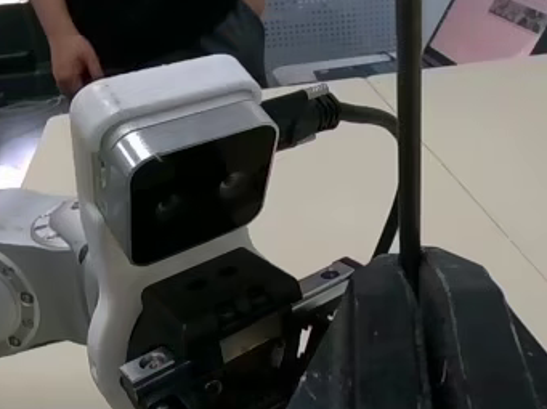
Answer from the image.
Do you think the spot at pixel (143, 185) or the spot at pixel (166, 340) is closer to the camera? spot at pixel (143, 185)
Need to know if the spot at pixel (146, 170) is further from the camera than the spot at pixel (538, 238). Nope
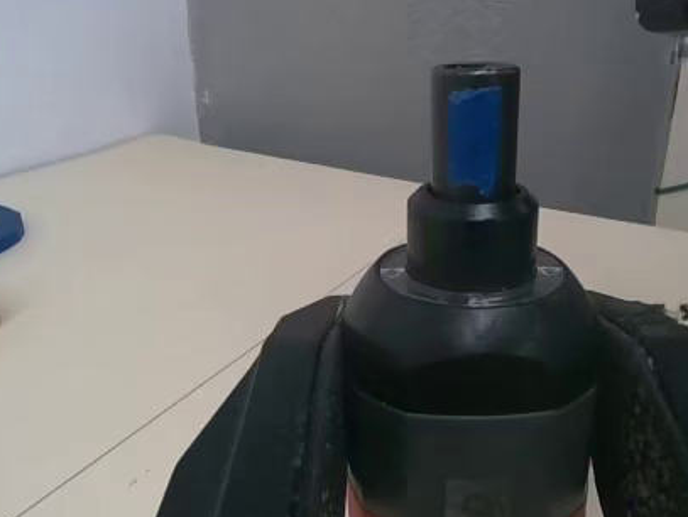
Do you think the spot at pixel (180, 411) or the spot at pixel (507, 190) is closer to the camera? spot at pixel (507, 190)
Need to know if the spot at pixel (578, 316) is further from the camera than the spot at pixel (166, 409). Nope
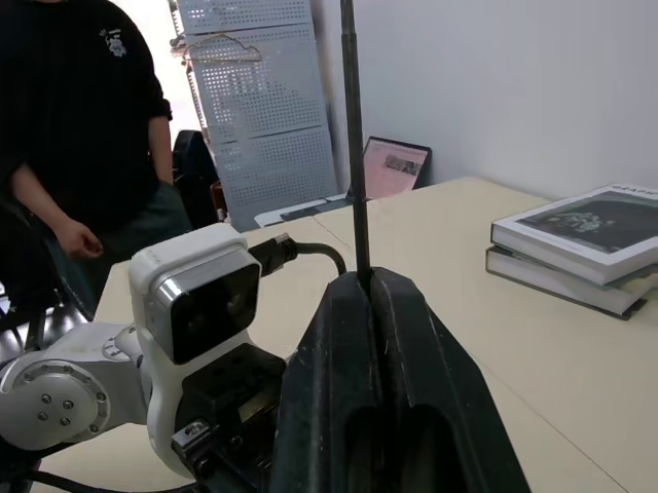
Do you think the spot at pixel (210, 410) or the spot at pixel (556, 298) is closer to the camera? spot at pixel (210, 410)
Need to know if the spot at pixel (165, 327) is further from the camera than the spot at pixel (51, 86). Nope
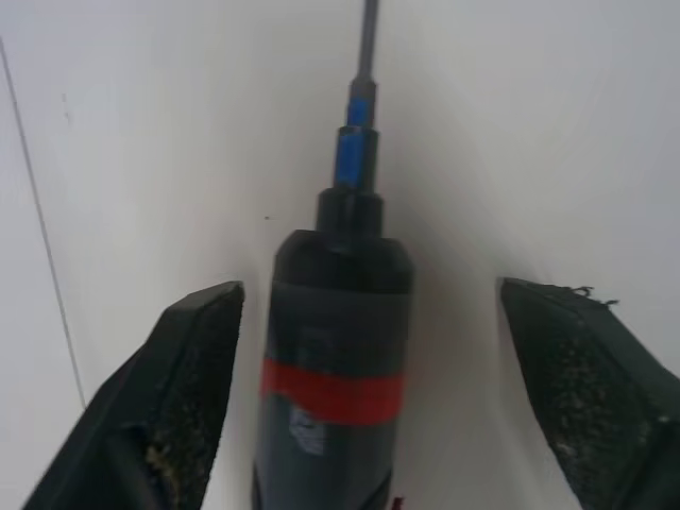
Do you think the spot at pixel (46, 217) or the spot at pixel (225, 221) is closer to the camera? spot at pixel (225, 221)
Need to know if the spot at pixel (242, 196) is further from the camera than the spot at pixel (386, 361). Yep
